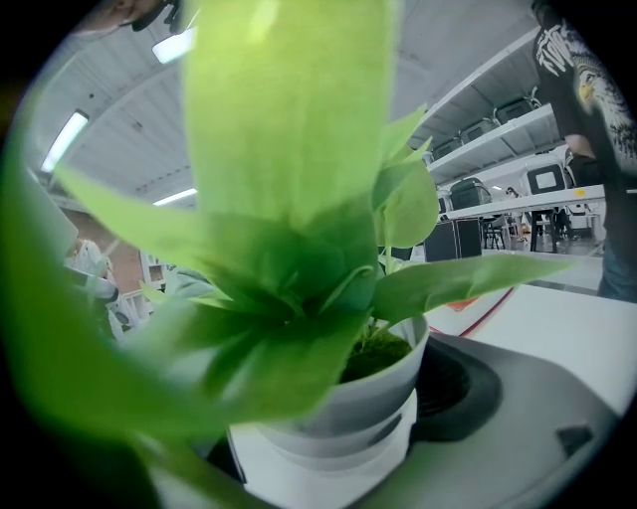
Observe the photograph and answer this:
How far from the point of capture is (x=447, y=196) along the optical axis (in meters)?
1.100

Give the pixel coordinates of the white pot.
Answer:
(349, 398)
